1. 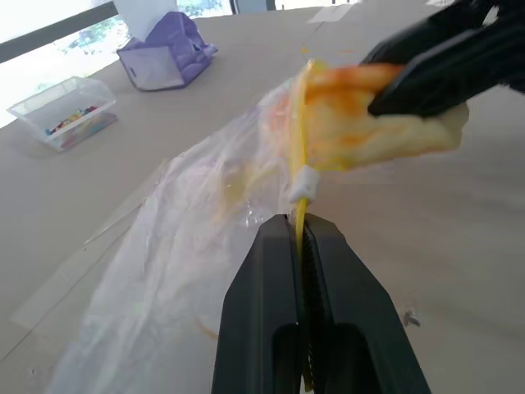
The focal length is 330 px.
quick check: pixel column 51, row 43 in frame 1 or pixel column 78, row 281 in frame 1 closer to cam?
pixel column 78, row 281 in frame 1
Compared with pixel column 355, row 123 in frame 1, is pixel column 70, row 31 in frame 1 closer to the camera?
no
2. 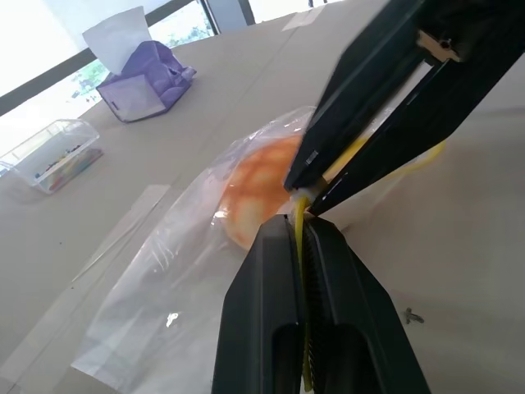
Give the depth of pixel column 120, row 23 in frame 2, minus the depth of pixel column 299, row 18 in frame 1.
-13.1 cm
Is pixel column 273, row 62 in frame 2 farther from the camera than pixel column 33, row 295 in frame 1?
yes
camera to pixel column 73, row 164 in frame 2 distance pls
40.8 cm
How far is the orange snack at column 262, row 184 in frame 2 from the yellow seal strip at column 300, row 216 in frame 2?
9.7 cm
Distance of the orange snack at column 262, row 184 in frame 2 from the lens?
19.0 cm
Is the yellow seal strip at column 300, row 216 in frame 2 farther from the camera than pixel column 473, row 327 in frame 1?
no
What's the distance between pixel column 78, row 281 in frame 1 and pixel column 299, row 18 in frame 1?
55.5 cm
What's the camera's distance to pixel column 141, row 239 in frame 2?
25.5 cm
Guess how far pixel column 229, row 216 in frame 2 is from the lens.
19.6 cm
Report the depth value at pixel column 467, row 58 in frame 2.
8.3 cm
